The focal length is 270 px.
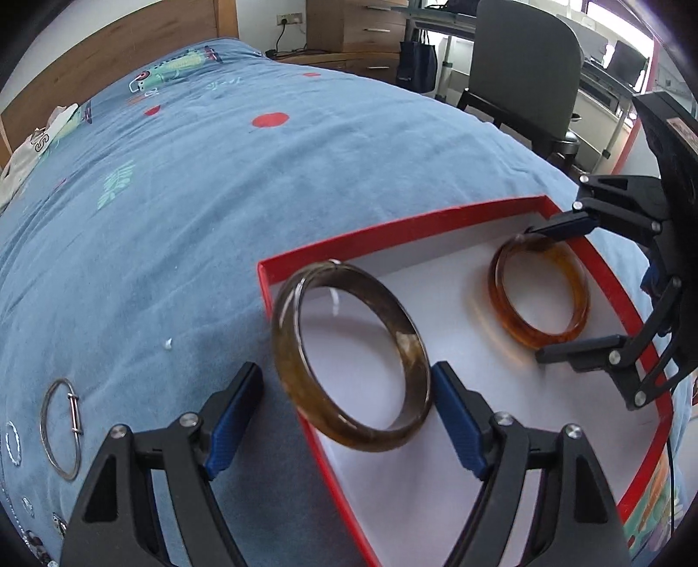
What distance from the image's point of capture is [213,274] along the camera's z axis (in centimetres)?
13.8

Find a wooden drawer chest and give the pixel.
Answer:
(358, 26)

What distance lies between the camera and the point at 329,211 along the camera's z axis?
0.17 metres

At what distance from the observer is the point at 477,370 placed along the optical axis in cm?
11.8

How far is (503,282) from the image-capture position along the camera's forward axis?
0.13 meters

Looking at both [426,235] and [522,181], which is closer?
[426,235]

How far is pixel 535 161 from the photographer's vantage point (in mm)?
244

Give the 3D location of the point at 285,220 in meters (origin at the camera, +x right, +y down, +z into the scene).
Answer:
(-0.038, -0.047, 0.163)

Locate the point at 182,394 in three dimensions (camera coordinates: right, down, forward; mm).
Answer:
(-75, 46, 101)

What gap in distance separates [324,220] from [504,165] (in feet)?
0.66

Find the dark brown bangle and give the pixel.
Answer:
(351, 356)

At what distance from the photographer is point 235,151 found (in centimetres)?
21.5

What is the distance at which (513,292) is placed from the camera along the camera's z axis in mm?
140

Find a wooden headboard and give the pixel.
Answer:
[109, 65]

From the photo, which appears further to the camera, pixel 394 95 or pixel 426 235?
pixel 394 95

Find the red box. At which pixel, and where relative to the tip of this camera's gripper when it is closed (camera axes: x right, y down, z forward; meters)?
[436,222], offset (0.047, -0.072, 0.000)

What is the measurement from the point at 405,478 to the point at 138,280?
0.18m

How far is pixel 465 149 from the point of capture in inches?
8.73

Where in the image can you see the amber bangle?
[541,294]

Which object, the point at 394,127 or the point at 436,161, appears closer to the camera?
the point at 436,161

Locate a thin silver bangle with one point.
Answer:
[60, 429]

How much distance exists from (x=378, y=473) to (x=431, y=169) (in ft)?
0.70

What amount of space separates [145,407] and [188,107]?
492 mm
